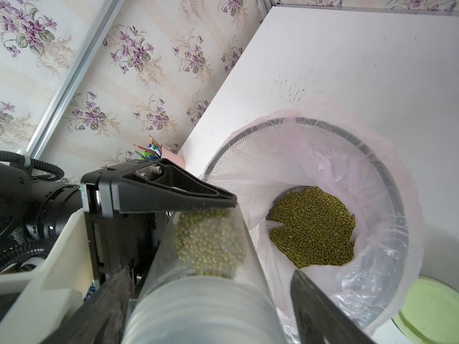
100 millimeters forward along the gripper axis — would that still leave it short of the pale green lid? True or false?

False

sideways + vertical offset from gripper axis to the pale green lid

285 millimeters right, 175 millimeters down

